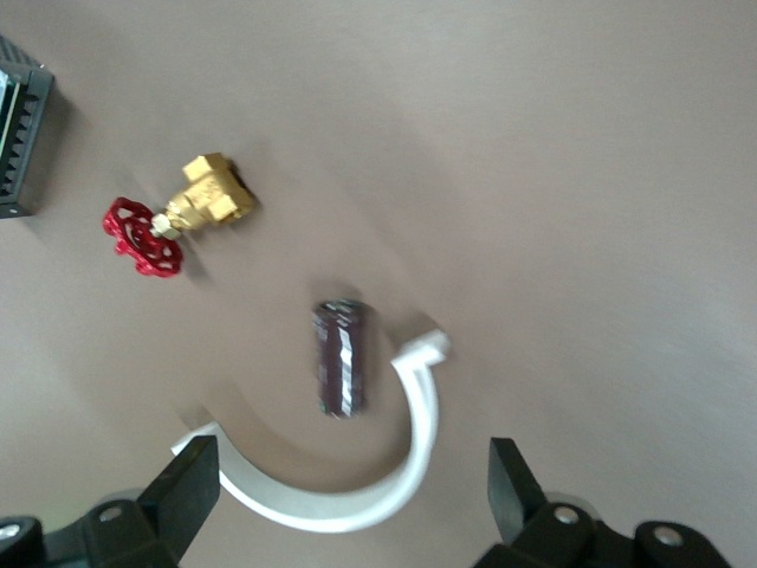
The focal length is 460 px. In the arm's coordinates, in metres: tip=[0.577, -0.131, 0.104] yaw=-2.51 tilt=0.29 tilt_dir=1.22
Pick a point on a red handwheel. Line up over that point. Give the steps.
Red handwheel: pixel (156, 251)
Going straight down, the gripper lands at: (400, 368)
Error right in the image: about -0.140 m
Error up in the image: about 0.061 m
Image right, in the arm's axes = (cos(yaw), sin(yaw)) = (cos(-2.51), sin(-2.51)) = (-0.807, -0.590)
Image up, in the arm's axes = (-sin(yaw), cos(yaw)) = (0.590, -0.807)
Move = error right * image right + error up * image up = -0.140 * (-0.807, -0.590) + 0.061 * (0.590, -0.807) = (0.149, 0.033) m
New position = tip + move = (0.577, -0.131) + (0.149, 0.033) = (0.726, -0.098) m
Distance to move = sqrt(0.149^2 + 0.033^2) = 0.153 m
Lined up before the move (within 0.02 m)? 0.153 >= 0.02, so no
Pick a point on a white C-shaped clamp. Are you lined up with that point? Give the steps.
White C-shaped clamp: pixel (406, 483)
Going straight down, the gripper lands at: (400, 368)
Error right in the image: about 0.003 m
Error up in the image: about -0.073 m
Image right, in the arm's axes = (cos(yaw), sin(yaw)) = (cos(-2.51), sin(-2.51)) = (-0.807, -0.590)
Image up, in the arm's axes = (-sin(yaw), cos(yaw)) = (0.590, -0.807)
Move = error right * image right + error up * image up = 0.003 * (-0.807, -0.590) + (-0.073) * (0.590, -0.807) = (-0.045, 0.057) m
New position = tip + move = (0.577, -0.131) + (-0.045, 0.057) = (0.532, -0.074) m
Distance to move = sqrt((-0.045)^2 + 0.057^2) = 0.073 m
Lined up (within 0.02 m)? 0.073 >= 0.02, so no
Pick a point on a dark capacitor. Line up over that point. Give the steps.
Dark capacitor: pixel (338, 357)
Going straight down, the gripper lands at: (400, 368)
Error right in the image: about -0.035 m
Error up in the image: about 0.002 m
Image right, in the arm's axes = (cos(yaw), sin(yaw)) = (cos(-2.51), sin(-2.51)) = (-0.807, -0.590)
Image up, in the arm's axes = (-sin(yaw), cos(yaw)) = (0.590, -0.807)
Move = error right * image right + error up * image up = -0.035 * (-0.807, -0.590) + 0.002 * (0.590, -0.807) = (0.029, 0.019) m
New position = tip + move = (0.577, -0.131) + (0.029, 0.019) = (0.606, -0.112) m
Distance to move = sqrt(0.029^2 + 0.019^2) = 0.035 m
Lined up before the move (within 0.02 m)? 0.035 >= 0.02, so no
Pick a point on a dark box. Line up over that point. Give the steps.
Dark box: pixel (18, 142)
Going straight down, the gripper lands at: (400, 368)
Error right in the image: about -0.234 m
Error up in the image: about 0.124 m
Image right, in the arm's axes = (cos(yaw), sin(yaw)) = (cos(-2.51), sin(-2.51)) = (-0.807, -0.590)
Image up, in the arm's axes = (-sin(yaw), cos(yaw)) = (0.590, -0.807)
Move = error right * image right + error up * image up = -0.234 * (-0.807, -0.590) + 0.124 * (0.590, -0.807) = (0.262, 0.038) m
New position = tip + move = (0.577, -0.131) + (0.262, 0.038) = (0.839, -0.093) m
Distance to move = sqrt(0.262^2 + 0.038^2) = 0.265 m
Lined up before the move (within 0.02 m)? 0.265 >= 0.02, so no
